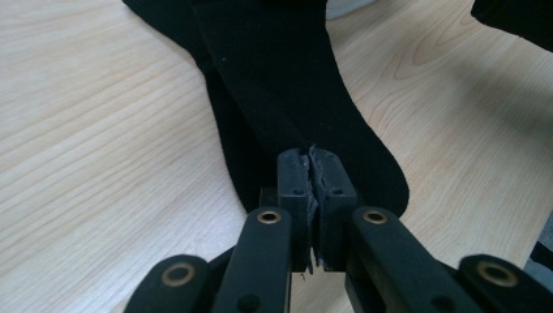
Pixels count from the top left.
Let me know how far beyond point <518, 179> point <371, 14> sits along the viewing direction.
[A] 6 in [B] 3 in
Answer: B
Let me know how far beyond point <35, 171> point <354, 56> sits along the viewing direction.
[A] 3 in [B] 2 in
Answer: A
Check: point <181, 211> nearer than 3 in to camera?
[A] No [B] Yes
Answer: A
